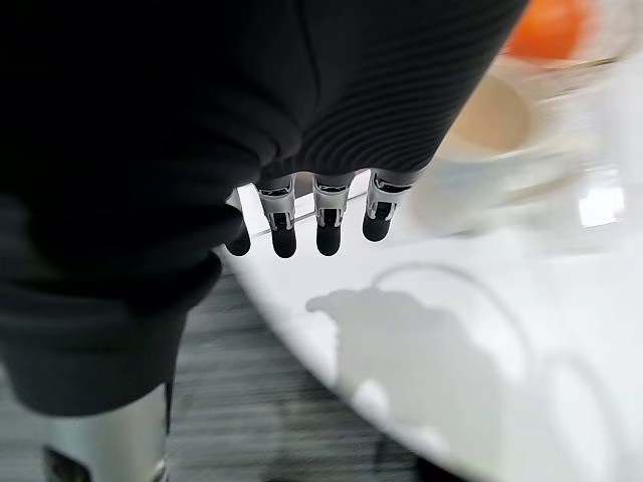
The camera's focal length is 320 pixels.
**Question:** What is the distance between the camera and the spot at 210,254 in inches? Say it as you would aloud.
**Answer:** Three inches.

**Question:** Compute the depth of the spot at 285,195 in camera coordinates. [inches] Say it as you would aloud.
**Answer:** Five inches.

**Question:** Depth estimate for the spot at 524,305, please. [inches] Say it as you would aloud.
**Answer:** Nine inches.

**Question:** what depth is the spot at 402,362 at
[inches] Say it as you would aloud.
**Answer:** Nine inches.

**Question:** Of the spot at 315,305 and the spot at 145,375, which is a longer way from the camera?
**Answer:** The spot at 315,305.

